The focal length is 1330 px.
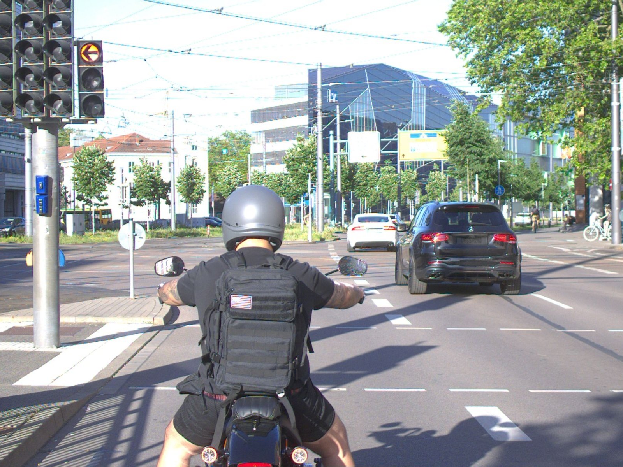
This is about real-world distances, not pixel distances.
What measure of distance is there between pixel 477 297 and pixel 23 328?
353 inches

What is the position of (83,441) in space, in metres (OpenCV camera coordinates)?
(-1.49, 1.35, 8.68)

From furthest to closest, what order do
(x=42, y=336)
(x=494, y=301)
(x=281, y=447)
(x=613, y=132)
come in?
(x=613, y=132)
(x=494, y=301)
(x=42, y=336)
(x=281, y=447)

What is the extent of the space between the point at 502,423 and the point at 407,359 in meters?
4.09

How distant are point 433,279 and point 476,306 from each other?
160cm

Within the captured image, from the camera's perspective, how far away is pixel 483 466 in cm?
807

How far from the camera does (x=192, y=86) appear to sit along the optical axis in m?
47.5

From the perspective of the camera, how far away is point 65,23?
13824 millimetres

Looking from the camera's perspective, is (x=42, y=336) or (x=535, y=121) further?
(x=535, y=121)

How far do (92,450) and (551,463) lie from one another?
2.86 m

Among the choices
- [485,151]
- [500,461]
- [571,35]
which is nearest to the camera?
[500,461]

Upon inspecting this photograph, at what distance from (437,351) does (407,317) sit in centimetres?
420

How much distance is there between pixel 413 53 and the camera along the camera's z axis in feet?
114

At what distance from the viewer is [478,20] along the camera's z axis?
67146 mm

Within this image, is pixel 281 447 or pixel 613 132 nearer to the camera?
pixel 281 447

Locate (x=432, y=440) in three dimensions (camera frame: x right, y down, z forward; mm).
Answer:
(806, 1373, 8926)

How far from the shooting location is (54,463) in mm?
8028

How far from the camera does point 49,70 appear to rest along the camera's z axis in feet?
44.9

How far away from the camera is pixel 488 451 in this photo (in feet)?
28.3

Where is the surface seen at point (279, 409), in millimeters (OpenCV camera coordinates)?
(-121, 664, 5073)

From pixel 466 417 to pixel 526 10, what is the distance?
182ft

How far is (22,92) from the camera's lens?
44.8 ft

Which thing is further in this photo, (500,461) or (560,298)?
(560,298)
